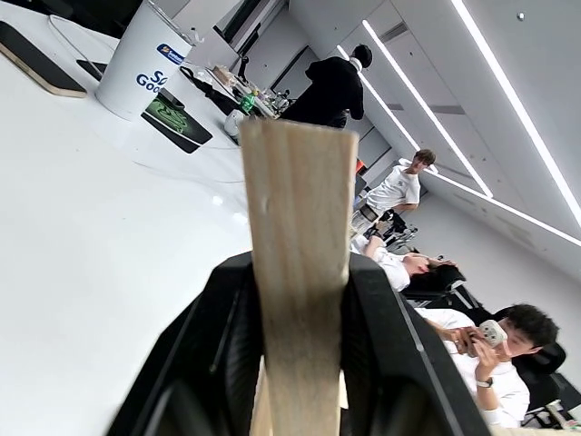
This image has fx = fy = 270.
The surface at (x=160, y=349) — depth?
About 5.7 centimetres
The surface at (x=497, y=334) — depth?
About 94.0 centimetres
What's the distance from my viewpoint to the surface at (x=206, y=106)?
About 103.5 centimetres
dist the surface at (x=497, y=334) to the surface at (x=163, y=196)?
About 110.5 centimetres
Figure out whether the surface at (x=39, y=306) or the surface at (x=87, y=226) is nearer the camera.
The surface at (x=39, y=306)
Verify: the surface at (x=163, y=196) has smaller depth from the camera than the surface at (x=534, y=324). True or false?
True
